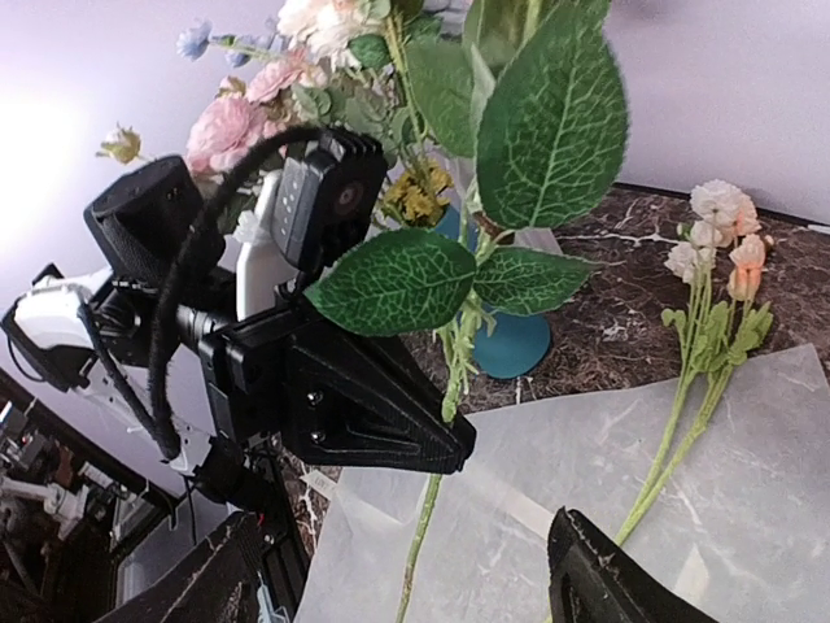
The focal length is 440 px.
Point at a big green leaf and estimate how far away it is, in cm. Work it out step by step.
Pixel: (405, 282)
Edge pixels: (384, 232), (399, 332)
Size in pixels = √((399 − 384)² + (332 − 232)²) = 101 px
True size ≈ 2.6 cm
Distance = focal length × true size / size in pixels = 440 × 2.6 / 101 = 11.3 cm
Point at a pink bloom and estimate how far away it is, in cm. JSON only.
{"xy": [228, 129], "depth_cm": 29.2}
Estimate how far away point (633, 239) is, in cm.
54.5
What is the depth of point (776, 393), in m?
0.296
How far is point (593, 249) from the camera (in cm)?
58.5
